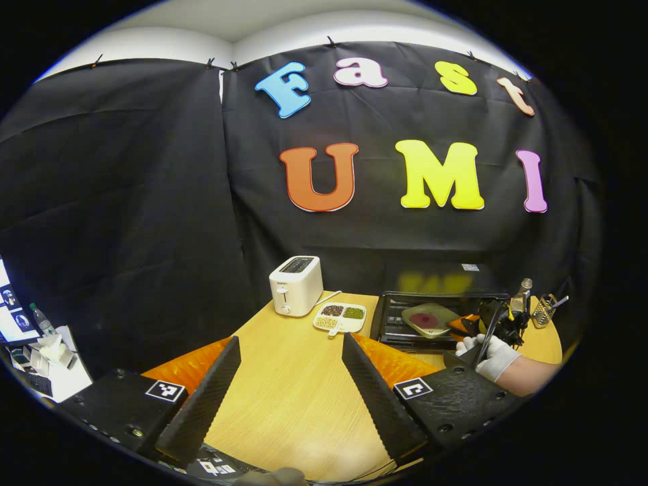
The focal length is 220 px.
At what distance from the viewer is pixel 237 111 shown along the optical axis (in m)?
0.71

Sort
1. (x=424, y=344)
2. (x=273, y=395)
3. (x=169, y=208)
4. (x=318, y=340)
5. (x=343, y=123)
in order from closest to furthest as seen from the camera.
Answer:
(x=273, y=395), (x=424, y=344), (x=318, y=340), (x=169, y=208), (x=343, y=123)

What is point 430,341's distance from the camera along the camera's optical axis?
0.43m

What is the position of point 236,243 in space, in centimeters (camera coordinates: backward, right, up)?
(-84.7, -36.3, -0.1)

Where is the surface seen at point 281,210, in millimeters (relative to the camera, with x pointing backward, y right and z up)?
(-835, -165, 149)

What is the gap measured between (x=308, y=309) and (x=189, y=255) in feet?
1.59

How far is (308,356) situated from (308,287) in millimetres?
238

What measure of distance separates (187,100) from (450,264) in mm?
1158

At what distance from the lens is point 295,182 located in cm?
79.9

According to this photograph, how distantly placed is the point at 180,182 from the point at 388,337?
85.9 cm

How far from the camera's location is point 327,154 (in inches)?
29.56

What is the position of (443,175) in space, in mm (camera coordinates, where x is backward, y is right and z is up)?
(-663, 444, 275)

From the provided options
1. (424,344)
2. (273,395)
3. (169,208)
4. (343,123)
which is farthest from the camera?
(343,123)

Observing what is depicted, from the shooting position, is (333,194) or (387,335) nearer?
(387,335)

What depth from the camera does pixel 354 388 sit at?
1.174 ft

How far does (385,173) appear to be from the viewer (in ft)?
2.35

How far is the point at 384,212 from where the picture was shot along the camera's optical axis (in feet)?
2.46

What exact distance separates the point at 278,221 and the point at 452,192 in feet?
2.27

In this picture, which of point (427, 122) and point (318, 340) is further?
point (427, 122)

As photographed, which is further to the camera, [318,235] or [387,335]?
[318,235]

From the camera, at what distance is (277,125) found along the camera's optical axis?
2.470ft

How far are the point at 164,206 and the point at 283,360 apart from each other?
669mm

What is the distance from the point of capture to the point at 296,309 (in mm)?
624
